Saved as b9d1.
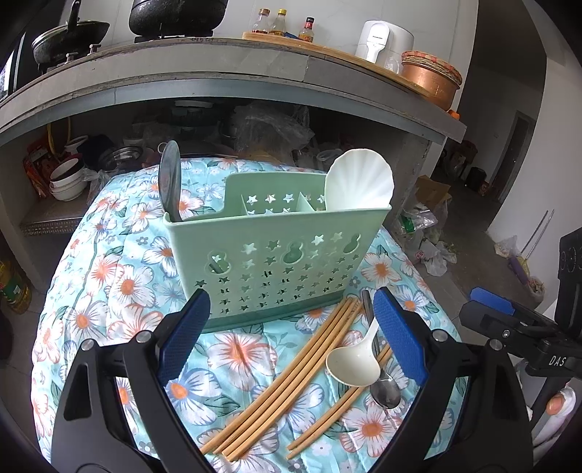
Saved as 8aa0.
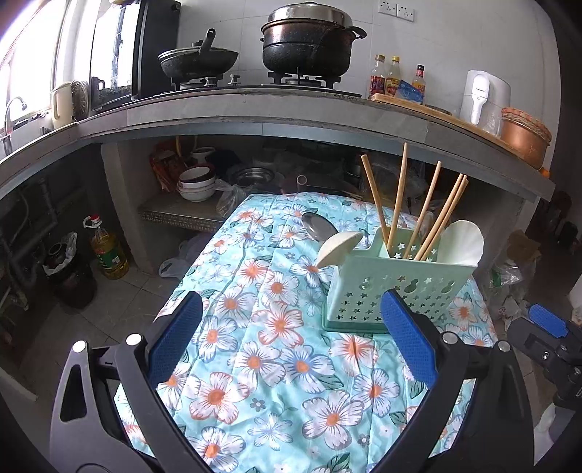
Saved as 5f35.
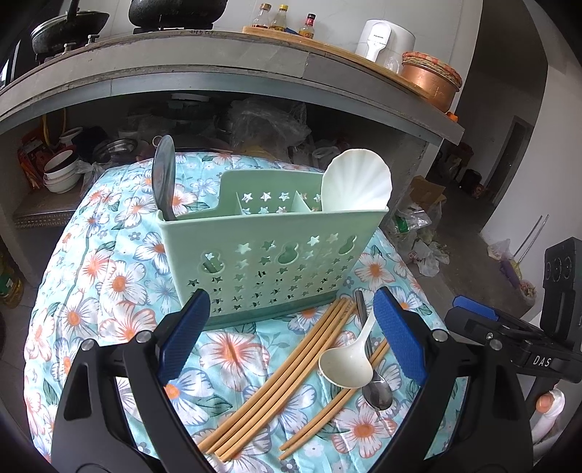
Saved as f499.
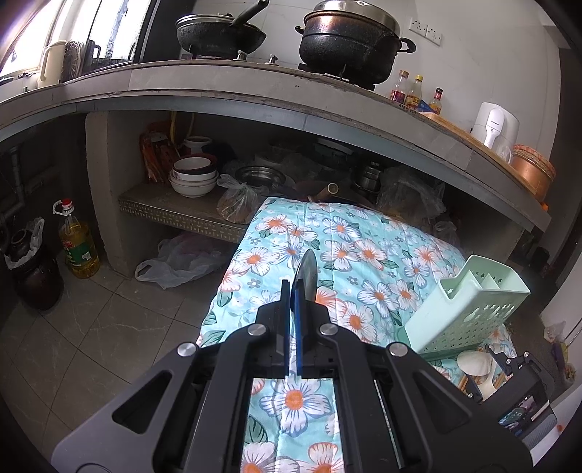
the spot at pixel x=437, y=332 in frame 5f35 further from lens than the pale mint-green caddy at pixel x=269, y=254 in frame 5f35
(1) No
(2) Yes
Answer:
1
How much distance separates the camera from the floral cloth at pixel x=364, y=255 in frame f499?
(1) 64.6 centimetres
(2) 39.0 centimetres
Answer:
2
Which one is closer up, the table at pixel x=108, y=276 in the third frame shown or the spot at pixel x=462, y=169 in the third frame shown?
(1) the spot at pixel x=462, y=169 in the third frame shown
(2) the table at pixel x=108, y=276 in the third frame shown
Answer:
2
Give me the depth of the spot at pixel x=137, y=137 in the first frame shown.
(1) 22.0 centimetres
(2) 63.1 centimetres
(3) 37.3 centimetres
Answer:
2
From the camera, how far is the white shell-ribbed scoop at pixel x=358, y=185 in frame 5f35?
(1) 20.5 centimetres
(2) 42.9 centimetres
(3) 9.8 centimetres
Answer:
1
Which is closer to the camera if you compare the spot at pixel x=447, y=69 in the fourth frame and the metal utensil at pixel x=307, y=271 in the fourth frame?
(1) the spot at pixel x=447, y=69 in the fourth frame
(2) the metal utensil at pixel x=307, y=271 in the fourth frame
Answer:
2
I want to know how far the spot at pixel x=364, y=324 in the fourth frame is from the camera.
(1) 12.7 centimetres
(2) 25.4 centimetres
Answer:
2
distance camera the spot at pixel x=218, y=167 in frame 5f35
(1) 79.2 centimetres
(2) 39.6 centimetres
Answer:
2
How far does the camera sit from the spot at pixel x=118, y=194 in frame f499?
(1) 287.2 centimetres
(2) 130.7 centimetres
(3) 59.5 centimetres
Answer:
3
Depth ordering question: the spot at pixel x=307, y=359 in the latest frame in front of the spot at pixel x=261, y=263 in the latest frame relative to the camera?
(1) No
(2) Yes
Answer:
2
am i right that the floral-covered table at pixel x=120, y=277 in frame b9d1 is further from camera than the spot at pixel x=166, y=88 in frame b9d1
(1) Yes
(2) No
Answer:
2
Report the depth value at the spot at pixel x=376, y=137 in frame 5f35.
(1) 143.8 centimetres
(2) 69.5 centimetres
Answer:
2
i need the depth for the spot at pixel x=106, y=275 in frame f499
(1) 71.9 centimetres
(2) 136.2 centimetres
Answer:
1
